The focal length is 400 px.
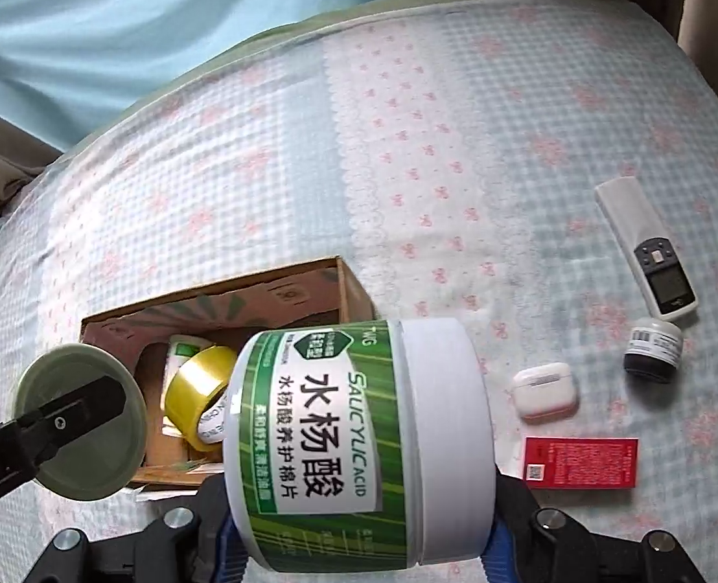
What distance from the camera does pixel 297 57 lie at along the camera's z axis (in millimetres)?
554

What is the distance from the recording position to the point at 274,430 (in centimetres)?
7.3

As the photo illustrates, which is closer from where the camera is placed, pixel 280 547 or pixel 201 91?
pixel 280 547

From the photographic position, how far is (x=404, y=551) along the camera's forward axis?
0.07 m

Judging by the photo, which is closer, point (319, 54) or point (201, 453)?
point (201, 453)

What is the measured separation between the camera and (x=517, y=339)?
344 mm

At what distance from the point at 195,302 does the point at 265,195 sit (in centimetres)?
18.0

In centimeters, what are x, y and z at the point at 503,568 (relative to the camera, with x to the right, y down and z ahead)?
(2.9, 5.5, 6.2)

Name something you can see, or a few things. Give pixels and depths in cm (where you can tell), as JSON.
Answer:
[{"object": "green jar", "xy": [99, 460]}, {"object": "green label", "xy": [356, 448], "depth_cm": 7.2}, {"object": "checked bedspread", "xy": [492, 124], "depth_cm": 42.3}, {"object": "white earbud case", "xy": [544, 393], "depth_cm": 30.8}, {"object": "white remote", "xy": [650, 251], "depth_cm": 31.4}, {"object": "small dark jar", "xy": [654, 348], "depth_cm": 26.3}]

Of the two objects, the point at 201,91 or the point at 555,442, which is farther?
the point at 201,91

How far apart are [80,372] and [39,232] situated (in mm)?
745

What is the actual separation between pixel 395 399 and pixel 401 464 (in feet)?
0.04

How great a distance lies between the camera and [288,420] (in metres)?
0.07

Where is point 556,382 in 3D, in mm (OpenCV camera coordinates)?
(170, 74, 307)

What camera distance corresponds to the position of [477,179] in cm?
40.3

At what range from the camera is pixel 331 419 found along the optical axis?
74 mm

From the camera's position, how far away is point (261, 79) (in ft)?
1.84

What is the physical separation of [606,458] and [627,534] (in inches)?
3.57
